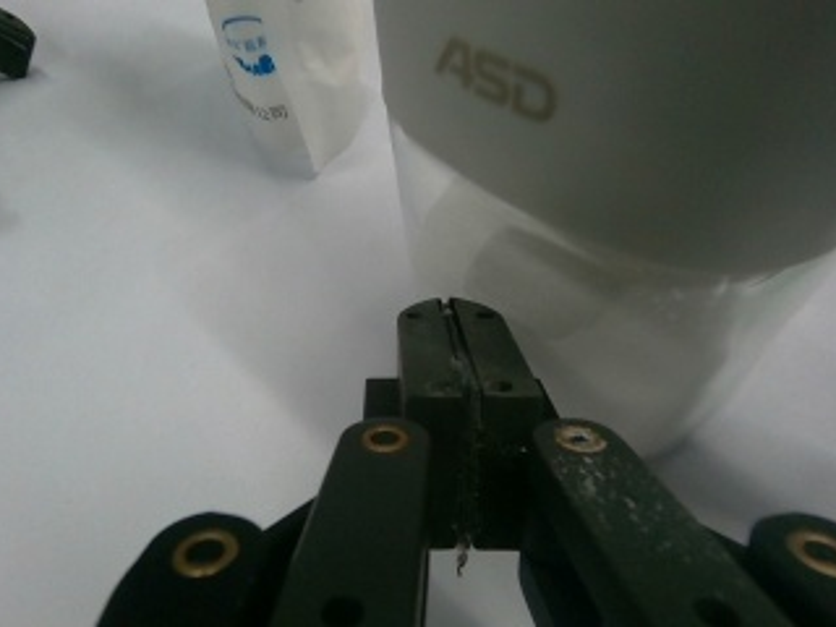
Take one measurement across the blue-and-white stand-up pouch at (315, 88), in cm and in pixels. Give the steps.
True size ≈ 4.2 cm
Edge pixels: (233, 88), (364, 88)
Size in pixels = 364 − 233 = 131 px
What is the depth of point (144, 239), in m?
0.18
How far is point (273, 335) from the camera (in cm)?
15.2
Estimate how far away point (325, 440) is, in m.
0.13
